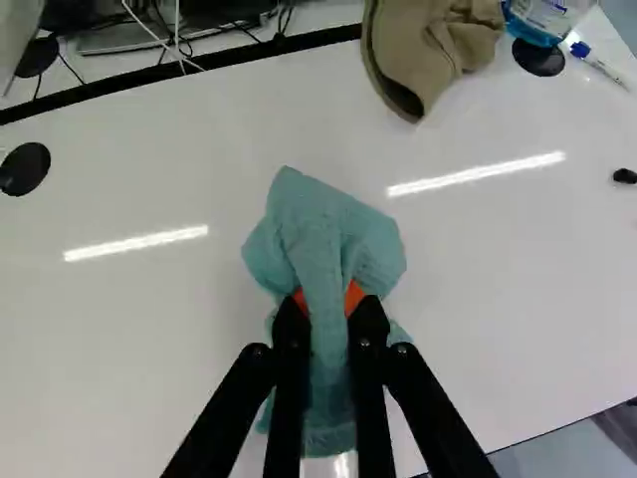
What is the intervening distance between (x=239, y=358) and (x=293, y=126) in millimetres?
328

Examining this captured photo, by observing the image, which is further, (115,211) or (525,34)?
(525,34)

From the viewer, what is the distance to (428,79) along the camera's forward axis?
12.78 inches

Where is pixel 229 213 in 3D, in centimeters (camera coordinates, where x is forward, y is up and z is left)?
(32.1, 4.7, 13.3)

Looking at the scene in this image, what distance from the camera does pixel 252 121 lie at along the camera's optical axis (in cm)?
35.1

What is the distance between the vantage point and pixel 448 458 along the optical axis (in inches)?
3.18

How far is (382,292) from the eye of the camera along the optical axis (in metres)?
0.153

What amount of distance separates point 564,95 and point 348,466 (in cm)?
60.3

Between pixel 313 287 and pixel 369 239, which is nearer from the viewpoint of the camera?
pixel 313 287

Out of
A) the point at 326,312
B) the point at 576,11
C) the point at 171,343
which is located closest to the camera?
the point at 326,312

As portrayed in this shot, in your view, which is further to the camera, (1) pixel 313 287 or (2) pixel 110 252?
(2) pixel 110 252

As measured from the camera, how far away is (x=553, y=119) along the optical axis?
1.143 feet

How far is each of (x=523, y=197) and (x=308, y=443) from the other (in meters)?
0.385

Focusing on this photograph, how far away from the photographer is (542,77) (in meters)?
0.365

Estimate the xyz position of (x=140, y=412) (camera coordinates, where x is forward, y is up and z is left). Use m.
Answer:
(0.270, -0.191, 0.217)

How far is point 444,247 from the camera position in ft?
1.017

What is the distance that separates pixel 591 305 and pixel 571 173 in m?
0.183

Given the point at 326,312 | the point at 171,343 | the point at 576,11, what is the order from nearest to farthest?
the point at 326,312 < the point at 171,343 < the point at 576,11

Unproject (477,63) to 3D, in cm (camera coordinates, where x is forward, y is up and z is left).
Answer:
(34.9, 27.8, -22.5)

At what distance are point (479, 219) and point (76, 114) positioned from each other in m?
0.624

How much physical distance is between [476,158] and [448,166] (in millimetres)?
43

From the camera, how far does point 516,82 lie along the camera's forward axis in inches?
14.31

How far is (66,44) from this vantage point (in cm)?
37.7
